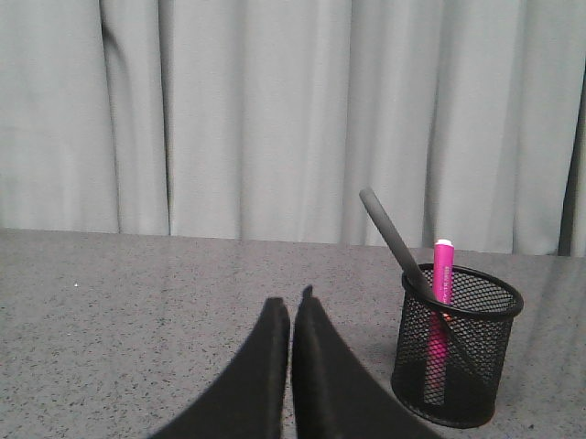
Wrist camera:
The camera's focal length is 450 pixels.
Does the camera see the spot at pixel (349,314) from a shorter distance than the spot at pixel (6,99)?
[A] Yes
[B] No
A
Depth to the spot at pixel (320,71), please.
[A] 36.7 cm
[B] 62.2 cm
B
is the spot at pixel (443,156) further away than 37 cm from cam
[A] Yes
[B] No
A
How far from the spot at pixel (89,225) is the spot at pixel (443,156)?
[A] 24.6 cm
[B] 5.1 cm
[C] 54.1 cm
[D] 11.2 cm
C
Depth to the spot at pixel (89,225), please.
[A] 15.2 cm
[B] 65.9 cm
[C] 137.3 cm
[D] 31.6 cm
B
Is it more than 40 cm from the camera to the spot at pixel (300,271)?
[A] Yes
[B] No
A
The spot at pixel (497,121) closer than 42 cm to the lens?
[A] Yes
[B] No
B
